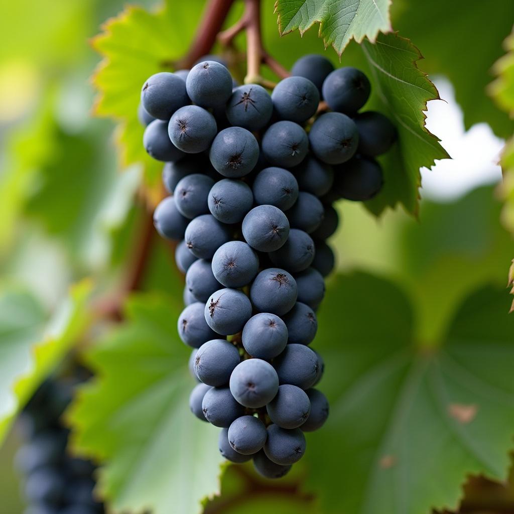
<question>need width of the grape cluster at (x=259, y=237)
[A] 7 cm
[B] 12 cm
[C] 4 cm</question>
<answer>A</answer>
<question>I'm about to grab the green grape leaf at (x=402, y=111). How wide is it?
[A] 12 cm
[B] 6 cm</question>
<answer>B</answer>
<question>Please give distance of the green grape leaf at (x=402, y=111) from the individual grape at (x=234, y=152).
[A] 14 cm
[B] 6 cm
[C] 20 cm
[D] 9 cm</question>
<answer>B</answer>
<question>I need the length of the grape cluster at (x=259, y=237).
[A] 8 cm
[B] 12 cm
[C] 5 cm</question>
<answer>B</answer>
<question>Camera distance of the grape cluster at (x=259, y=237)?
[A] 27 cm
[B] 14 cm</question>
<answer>A</answer>
